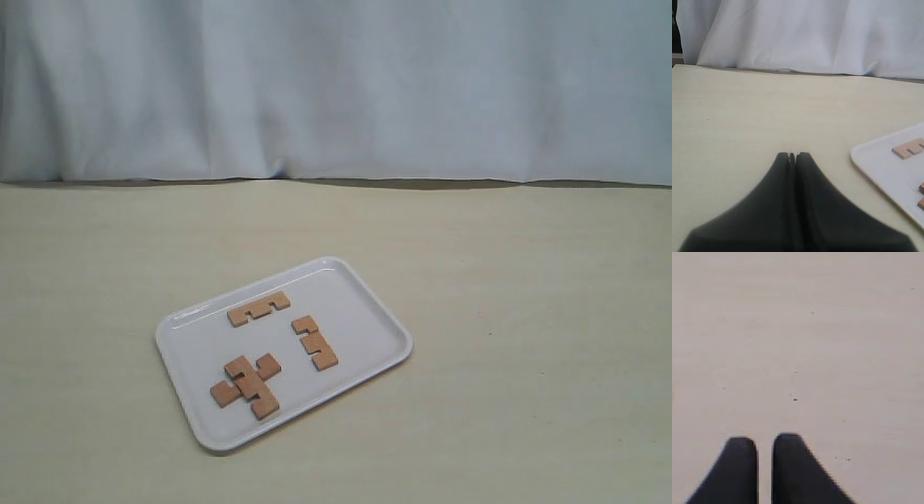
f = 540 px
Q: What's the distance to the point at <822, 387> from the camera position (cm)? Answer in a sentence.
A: It's about 43.1 centimeters away.
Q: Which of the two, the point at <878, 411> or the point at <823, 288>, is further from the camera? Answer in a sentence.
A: The point at <823, 288> sits farther back.
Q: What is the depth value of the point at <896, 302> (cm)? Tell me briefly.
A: Somewhere near 53.4 centimeters.
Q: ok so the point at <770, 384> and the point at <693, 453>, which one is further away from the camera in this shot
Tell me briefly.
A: The point at <770, 384>, by depth.
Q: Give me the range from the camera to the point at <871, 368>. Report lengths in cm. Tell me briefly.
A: Around 45.2 centimeters.
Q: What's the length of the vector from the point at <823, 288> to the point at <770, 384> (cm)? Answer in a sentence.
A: My estimate is 16.5 centimeters.
